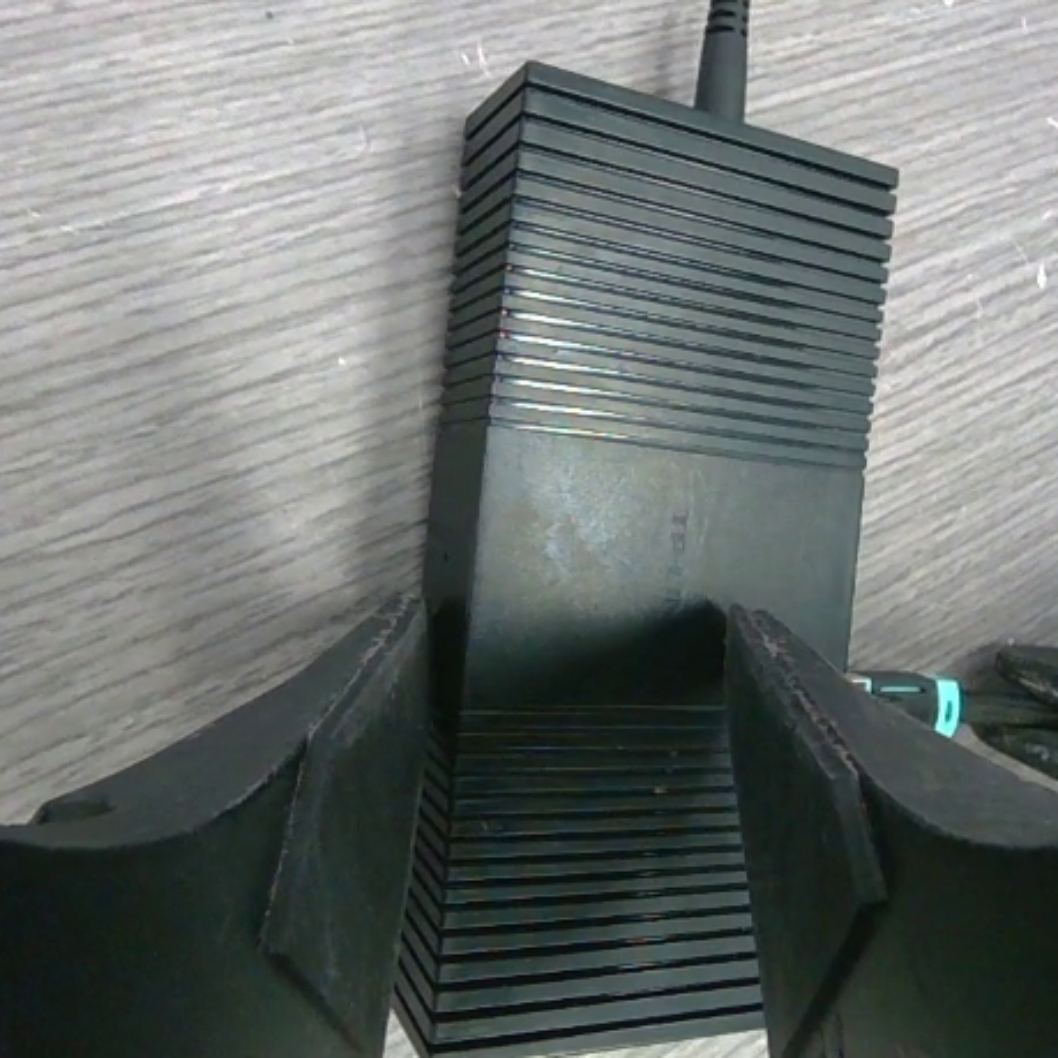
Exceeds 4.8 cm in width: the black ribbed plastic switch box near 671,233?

Yep.

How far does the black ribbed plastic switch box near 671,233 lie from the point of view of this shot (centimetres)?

~14.4 cm.

